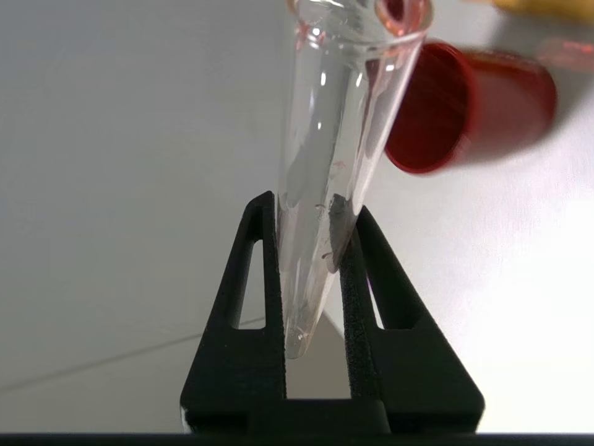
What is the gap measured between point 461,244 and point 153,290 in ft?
1.125

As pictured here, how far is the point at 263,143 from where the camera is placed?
1.453 feet

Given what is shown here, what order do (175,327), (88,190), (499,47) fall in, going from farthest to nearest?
(175,327), (88,190), (499,47)

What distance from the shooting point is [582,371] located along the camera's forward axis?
28.7 centimetres

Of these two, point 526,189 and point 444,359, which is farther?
point 526,189

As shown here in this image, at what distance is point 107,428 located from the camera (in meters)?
0.553

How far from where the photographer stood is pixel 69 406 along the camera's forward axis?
0.497 metres

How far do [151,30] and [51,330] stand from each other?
1.115ft

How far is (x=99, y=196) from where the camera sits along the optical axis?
38.4cm

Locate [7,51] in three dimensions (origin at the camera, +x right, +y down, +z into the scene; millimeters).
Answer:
(-224, -133, 292)

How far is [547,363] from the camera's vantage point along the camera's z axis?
12.09 inches

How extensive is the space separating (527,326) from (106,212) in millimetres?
390

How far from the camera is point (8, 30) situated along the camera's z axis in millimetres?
285

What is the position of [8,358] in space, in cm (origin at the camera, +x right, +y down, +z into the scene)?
(-32.0, 15.1, 42.1)

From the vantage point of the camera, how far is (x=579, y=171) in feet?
0.872

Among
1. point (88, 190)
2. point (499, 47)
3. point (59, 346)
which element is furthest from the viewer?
point (59, 346)

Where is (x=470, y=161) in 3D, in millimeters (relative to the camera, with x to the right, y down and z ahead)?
(108, -38, 256)

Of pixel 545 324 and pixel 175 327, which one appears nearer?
pixel 545 324

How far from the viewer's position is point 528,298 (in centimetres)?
31.0

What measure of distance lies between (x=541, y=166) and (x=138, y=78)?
0.329 meters

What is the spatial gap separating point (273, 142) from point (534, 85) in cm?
26.0

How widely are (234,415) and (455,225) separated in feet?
1.064

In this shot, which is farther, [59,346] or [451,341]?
[59,346]
